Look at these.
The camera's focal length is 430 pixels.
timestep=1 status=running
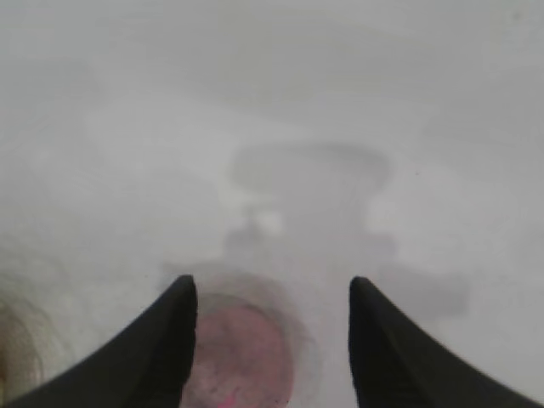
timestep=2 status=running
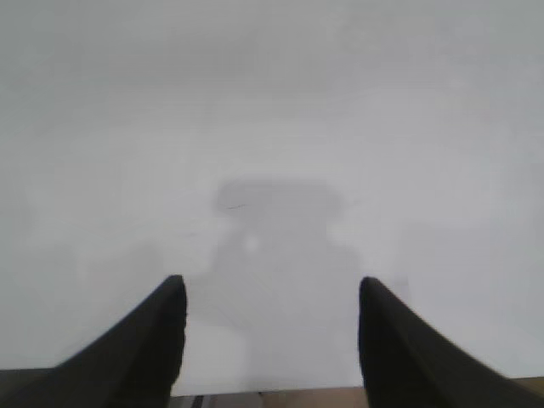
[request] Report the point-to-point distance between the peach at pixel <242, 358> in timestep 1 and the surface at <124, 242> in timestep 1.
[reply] 99 mm
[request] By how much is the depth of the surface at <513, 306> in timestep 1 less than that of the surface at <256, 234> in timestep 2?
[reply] 50 mm
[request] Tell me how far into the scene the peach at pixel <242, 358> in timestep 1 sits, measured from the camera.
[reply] 255 mm
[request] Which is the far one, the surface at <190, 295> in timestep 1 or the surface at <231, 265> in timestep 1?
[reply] the surface at <231, 265> in timestep 1
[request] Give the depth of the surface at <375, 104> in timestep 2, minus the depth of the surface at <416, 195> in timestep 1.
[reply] 44 mm
